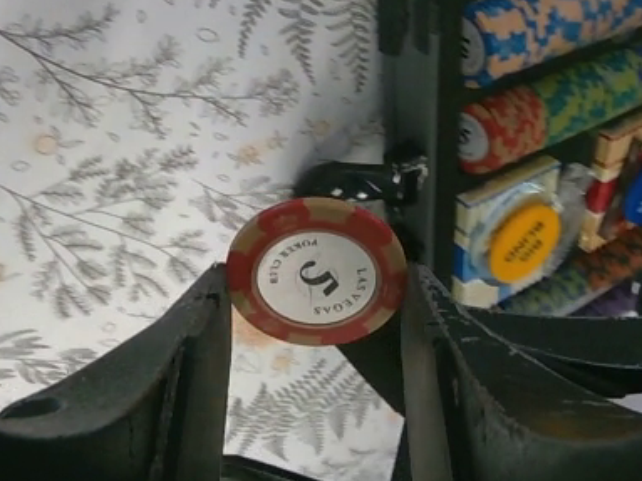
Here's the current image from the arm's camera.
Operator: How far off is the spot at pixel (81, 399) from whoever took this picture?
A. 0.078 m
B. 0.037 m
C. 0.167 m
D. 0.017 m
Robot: A
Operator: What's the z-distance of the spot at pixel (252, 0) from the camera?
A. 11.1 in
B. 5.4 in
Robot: A
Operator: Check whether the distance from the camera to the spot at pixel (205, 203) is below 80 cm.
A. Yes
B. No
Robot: A
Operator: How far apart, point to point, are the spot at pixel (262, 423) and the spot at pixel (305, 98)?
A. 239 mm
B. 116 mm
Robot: A
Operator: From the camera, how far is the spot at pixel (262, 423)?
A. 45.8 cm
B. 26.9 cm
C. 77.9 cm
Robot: A
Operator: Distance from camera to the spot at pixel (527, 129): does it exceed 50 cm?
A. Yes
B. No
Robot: B
